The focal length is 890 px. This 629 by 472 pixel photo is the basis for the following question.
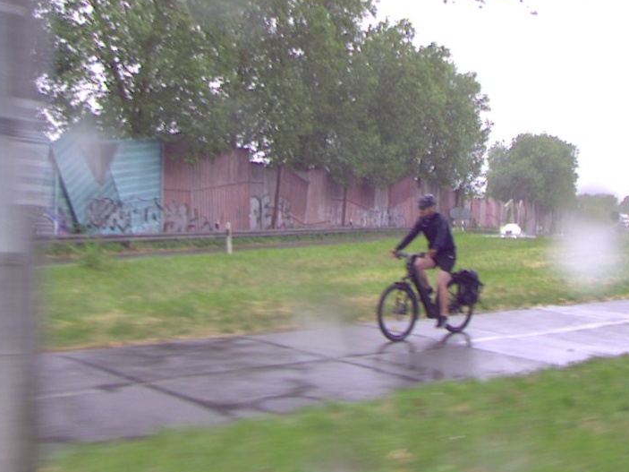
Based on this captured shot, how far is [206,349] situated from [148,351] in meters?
0.63

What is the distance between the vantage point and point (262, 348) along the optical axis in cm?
987

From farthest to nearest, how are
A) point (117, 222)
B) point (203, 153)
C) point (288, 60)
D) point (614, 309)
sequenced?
point (288, 60) → point (203, 153) → point (117, 222) → point (614, 309)

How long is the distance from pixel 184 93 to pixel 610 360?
32.0 m

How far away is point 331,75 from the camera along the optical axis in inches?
1992

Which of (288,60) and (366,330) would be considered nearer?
(366,330)

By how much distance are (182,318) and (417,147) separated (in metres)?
67.6

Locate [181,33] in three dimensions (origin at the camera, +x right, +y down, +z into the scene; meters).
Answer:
(-5.58, -8.13, 36.97)

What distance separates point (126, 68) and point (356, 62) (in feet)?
63.4

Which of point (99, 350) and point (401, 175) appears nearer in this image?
point (99, 350)

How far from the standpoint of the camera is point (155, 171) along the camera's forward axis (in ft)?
134

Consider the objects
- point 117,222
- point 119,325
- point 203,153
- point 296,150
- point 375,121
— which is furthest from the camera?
point 375,121

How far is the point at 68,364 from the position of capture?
28.9ft

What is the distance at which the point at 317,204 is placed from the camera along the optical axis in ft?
192

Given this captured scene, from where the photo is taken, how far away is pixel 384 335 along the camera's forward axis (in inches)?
446

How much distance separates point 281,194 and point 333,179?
9.32m

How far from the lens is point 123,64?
39.2 m

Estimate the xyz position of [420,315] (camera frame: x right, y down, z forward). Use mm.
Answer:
(1580, 1145, 13295)

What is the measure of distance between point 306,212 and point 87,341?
4740 cm

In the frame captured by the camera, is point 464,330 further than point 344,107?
No

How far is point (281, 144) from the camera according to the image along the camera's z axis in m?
54.4

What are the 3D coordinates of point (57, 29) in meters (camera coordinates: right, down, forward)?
(-10.33, -8.01, 35.49)

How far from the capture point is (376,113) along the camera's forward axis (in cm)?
6549
